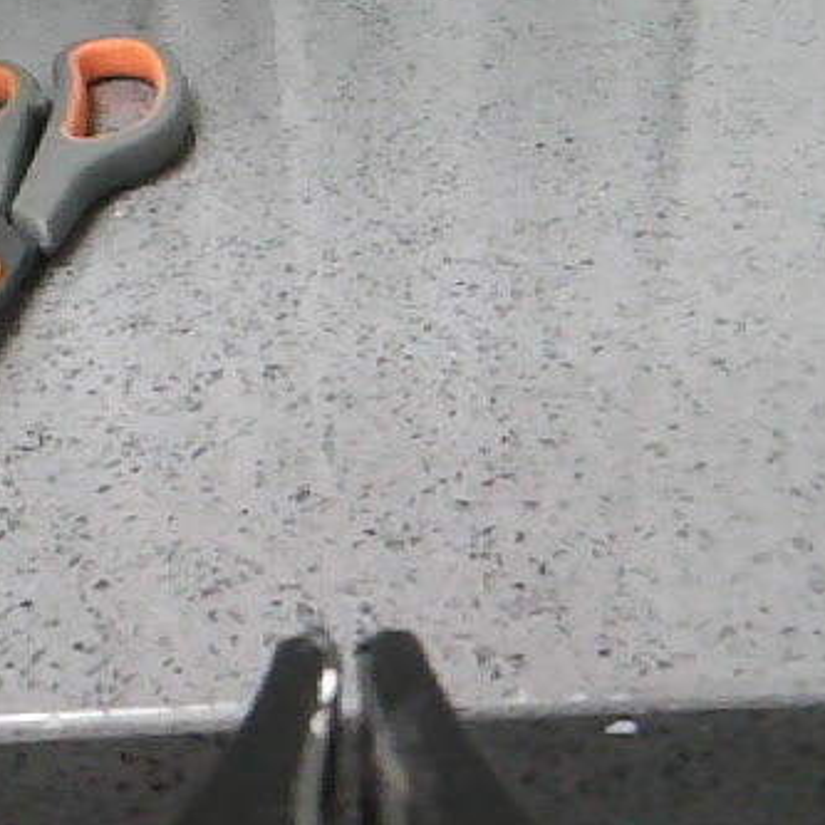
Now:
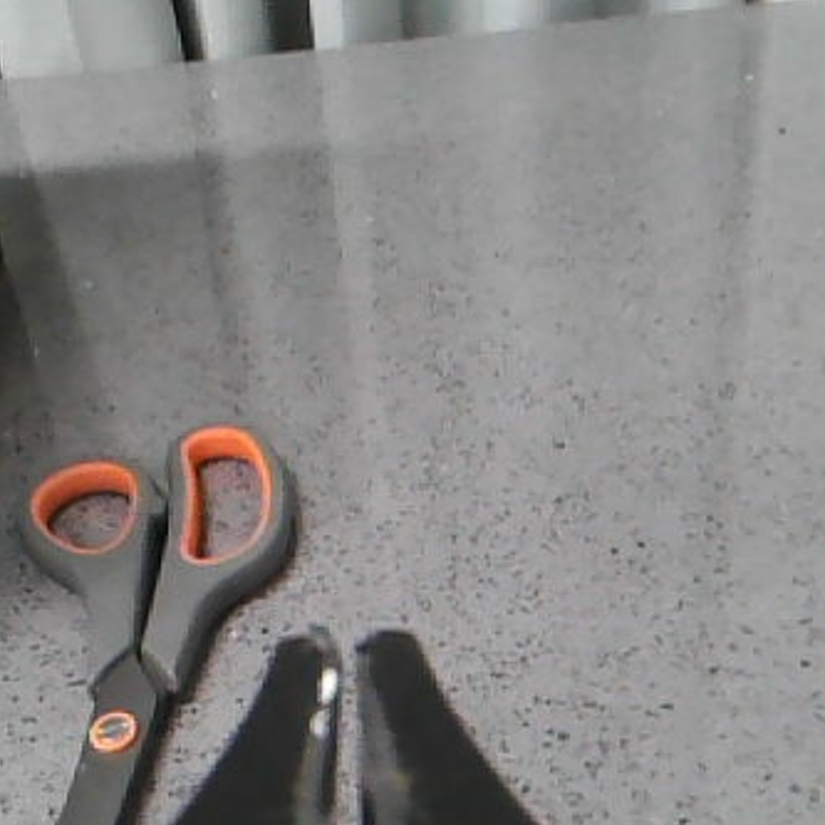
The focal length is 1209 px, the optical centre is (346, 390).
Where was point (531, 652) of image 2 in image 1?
[444, 224]
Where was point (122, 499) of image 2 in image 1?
[4, 111]
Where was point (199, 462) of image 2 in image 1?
[90, 75]
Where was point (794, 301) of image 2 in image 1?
out of view
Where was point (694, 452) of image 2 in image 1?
[632, 69]
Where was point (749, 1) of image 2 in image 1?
out of view
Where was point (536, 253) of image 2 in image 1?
out of view
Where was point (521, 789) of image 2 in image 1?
[424, 327]
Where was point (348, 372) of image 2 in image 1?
[261, 13]
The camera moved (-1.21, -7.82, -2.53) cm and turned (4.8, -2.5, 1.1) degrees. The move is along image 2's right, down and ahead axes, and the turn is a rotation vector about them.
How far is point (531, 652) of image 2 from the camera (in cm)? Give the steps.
In image 1: (444, 224)
Lens distortion: small
Without the rotation = (444, 224) rotated by (-4.8, 2.5, -1.1) degrees = (494, 323)
Parallax in y = 323 − 652 = -329 px
Pixels from centre = 323 − 390 = -67 px
Depth = (focal length × move down − pixels from centre × move ahead) / parallax = (1209 × (-7.82) − (-67) × (-2.53)) / (-329) = (-9454.38 − 169.51) / (-329) = -9623.89 / (-329) = 29.3 cm
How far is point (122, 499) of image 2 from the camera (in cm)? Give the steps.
In image 1: (4, 111)
Lens distortion: small
Without the rotation = (4, 111) rotated by (-4.8, 2.5, -1.1) degrees = (61, 224)
Parallax in y = 224 − 499 = -275 px
Pixels from centre = 224 − 390 = -166 px
Depth = (focal length × move down − pixels from centre × move ahead) / parallax = (1209 × (-7.82) − (-166) × (-2.53)) / (-275) = (-9454.38 − 419.98) / (-275) = -9874.36 / (-275) = 35.9 cm
